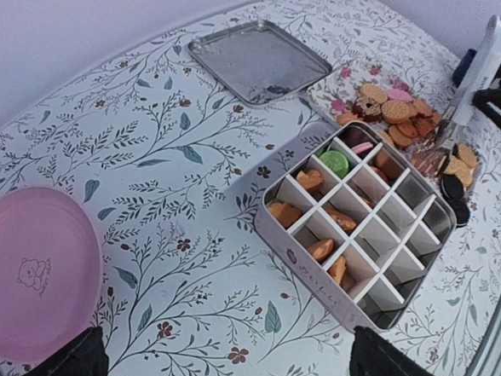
What is the lateral distance, with direction, from the gripper tips to the pink plate at <30, 274>? Use millimetres.
222 mm to the left.
Given the gripper's current pointing direction, how far ahead of the fingertips is the pink plate at <30, 274>? Use millimetres.
143 mm.
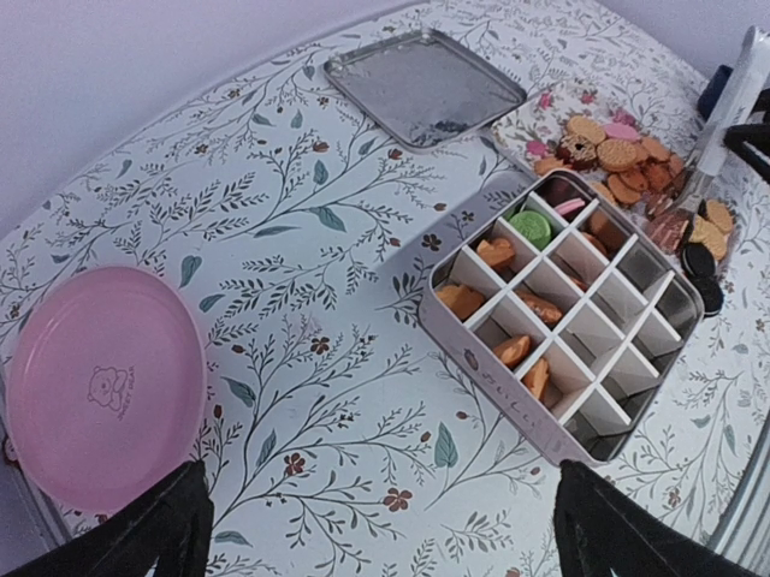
What is the lateral distance, with direction, from the gripper tips to the round golden cookie at <616, 153>? Use millimetres.
255 mm to the right.
Given the gripper's current pointing direction, how far ahead of the fingertips is the pink plate at <108, 379>? Use millimetres.
152 mm.
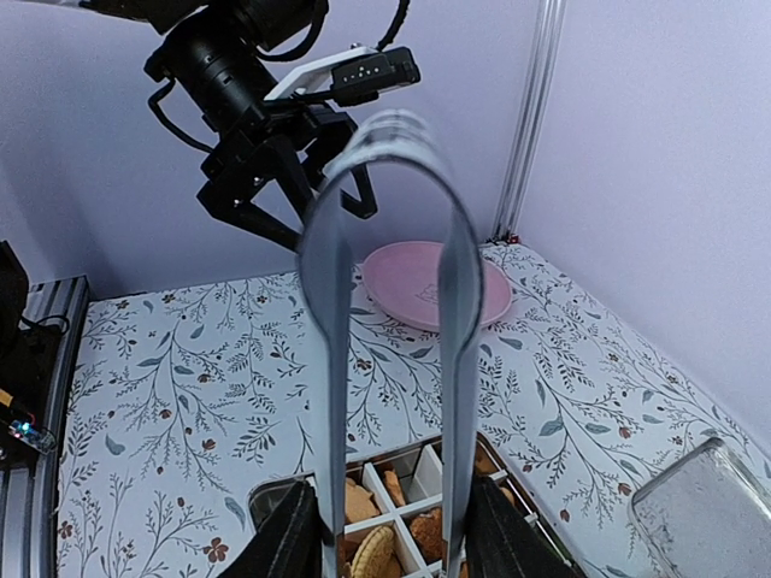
What is the lateral distance, with direction, from the gripper tips to the metal tray at <702, 514>? Use millimetres.
306 mm to the right.
Given the gripper's current pointing direction, how far ahead of the fingertips is the metal tray at <702, 514>? Use millimetres.
88 mm.
